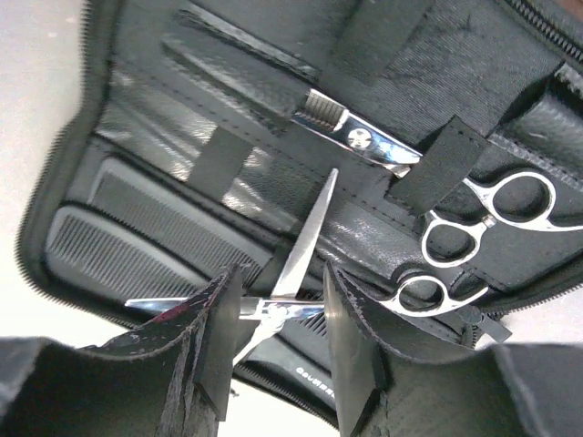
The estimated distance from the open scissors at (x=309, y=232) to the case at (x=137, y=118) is 0.087 meters.
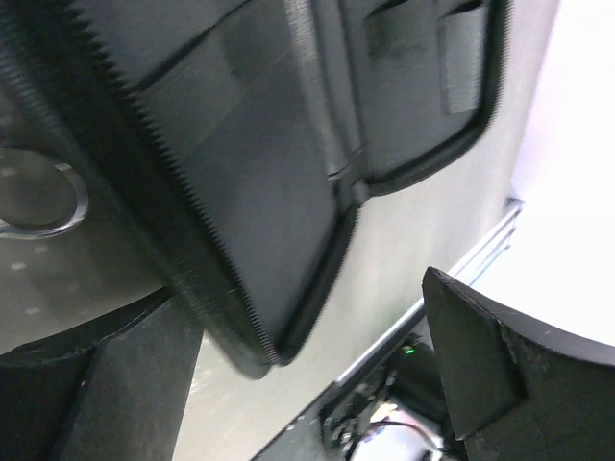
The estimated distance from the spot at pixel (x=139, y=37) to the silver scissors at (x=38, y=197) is 0.051 meters.
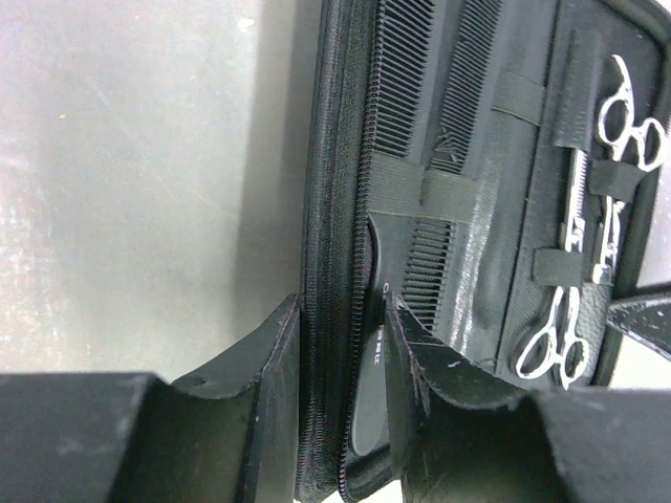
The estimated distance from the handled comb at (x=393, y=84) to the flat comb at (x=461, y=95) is 0.035 meters.
